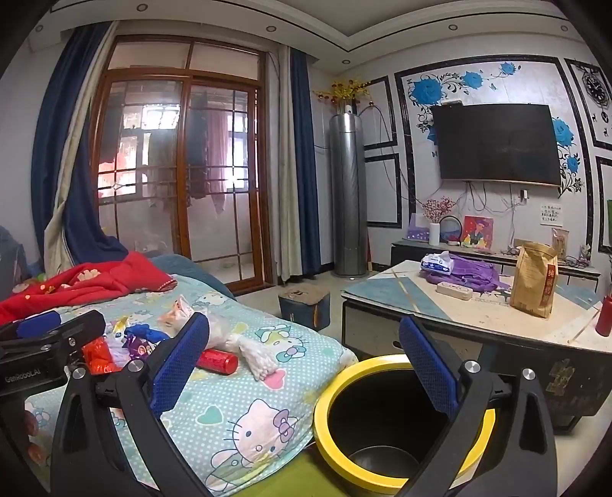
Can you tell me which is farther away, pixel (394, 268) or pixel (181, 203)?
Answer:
Pixel (181, 203).
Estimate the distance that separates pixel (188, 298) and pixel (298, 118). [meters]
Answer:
About 2.17m.
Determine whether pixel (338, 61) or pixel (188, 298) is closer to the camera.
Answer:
Pixel (188, 298).
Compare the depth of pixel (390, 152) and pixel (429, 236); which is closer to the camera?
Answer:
Pixel (429, 236).
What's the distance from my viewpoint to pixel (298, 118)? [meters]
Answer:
About 2.12m.
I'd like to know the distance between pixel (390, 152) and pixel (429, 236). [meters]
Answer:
About 1.05m.
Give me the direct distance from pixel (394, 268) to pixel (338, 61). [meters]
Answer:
About 2.71m.
